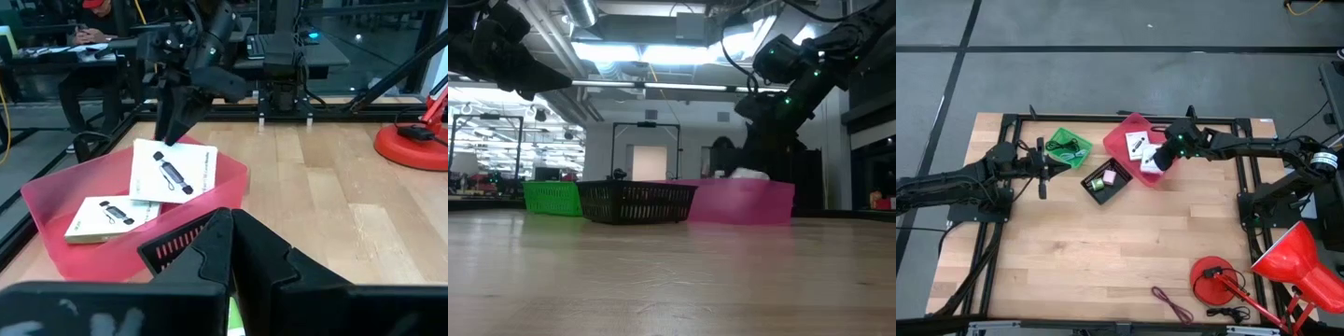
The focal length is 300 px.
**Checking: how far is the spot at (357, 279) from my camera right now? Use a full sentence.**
Seen from the camera, the spot at (357, 279) lies at a depth of 331 mm.

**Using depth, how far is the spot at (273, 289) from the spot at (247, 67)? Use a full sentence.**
The real-world distance between the spot at (273, 289) and the spot at (247, 67) is approximately 994 mm.

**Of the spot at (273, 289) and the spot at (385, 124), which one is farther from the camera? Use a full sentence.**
Measured from the camera, the farther of the spot at (385, 124) and the spot at (273, 289) is the spot at (385, 124).

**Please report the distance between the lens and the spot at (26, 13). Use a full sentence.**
Measured from the camera, the spot at (26, 13) is 3033 mm away.

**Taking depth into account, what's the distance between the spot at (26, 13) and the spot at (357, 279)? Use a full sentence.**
The actual distance between the spot at (26, 13) and the spot at (357, 279) is close to 3910 mm.

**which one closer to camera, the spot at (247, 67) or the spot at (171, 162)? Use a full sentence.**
Of the spot at (247, 67) and the spot at (171, 162), the shallower in depth is the spot at (171, 162).

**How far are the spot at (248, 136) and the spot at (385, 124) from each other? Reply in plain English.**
Straight-line distance, the spot at (248, 136) to the spot at (385, 124): 307 mm.

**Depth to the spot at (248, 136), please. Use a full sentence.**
The camera sees the spot at (248, 136) at a depth of 658 mm.

